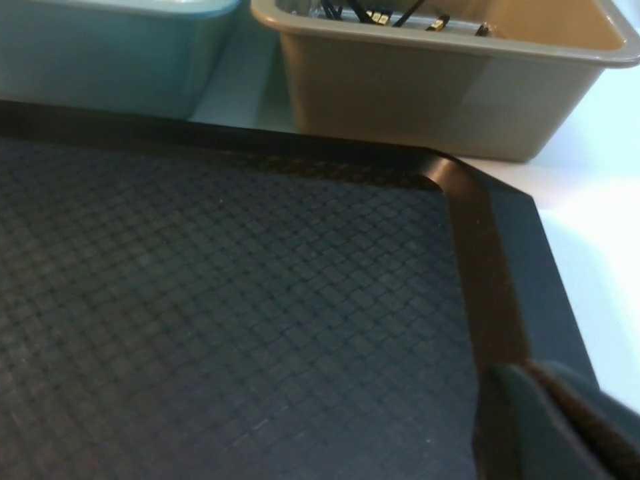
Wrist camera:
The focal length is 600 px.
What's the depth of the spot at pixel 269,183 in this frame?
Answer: About 37.2 cm
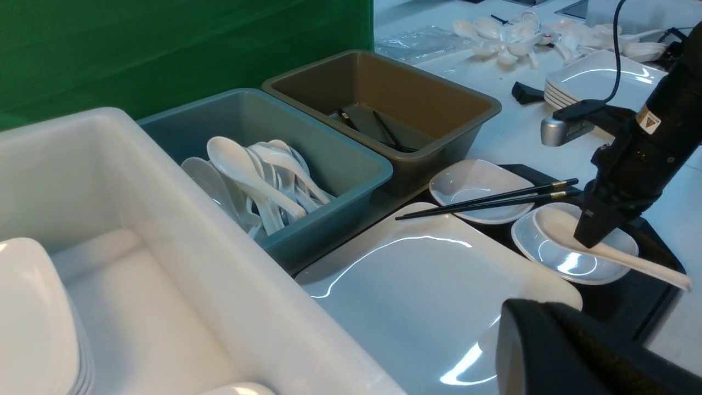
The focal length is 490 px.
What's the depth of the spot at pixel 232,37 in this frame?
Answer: About 70.3 cm
